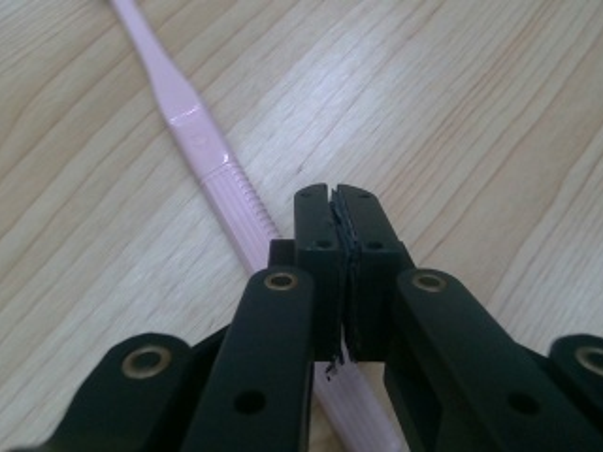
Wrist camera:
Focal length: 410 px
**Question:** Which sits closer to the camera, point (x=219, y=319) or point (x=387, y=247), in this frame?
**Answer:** point (x=387, y=247)

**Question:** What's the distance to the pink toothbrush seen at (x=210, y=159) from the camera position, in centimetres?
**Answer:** 12.0 cm

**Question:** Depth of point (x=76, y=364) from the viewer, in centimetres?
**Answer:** 10.5 cm

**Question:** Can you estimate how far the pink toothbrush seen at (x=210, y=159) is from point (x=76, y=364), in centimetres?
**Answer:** 6.5 cm

